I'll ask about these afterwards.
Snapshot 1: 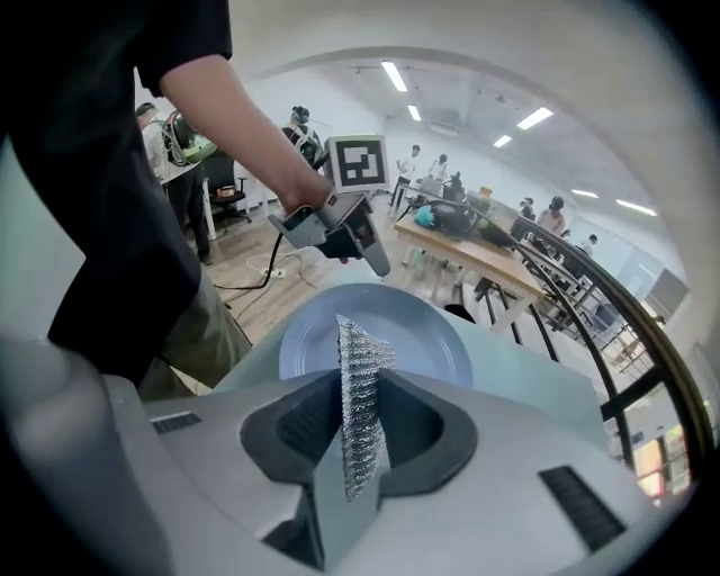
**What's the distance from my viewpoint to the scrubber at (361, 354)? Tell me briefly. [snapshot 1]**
10.3 cm or so.

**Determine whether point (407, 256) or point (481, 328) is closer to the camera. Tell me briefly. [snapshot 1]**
Point (481, 328), by the look of it.

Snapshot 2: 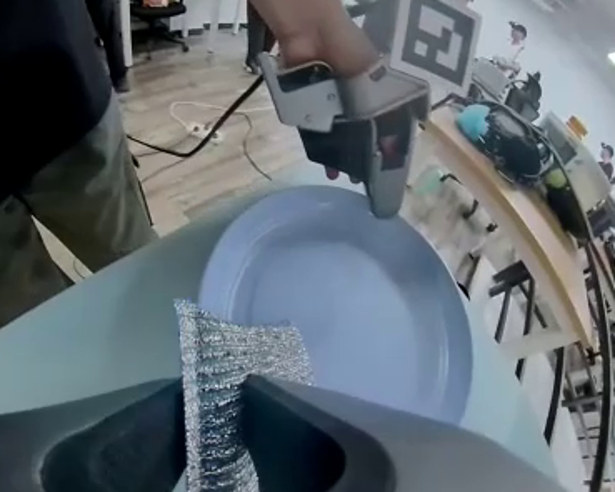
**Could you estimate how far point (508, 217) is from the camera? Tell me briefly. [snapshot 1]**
The camera is 103.6 cm from point (508, 217).

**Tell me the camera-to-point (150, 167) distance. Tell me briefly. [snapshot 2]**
The depth is 105.3 cm.

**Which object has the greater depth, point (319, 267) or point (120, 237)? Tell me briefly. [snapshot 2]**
That's point (120, 237).

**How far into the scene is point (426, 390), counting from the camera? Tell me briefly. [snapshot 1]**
Its depth is about 7.0 cm.

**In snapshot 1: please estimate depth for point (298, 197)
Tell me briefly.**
Maybe 19.1 cm.

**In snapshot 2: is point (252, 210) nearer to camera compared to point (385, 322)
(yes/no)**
yes

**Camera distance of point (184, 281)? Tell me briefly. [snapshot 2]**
The depth is 17.1 cm.

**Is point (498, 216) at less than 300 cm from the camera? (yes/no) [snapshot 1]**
yes

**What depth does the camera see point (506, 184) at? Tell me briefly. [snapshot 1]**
337.2 cm, roughly.

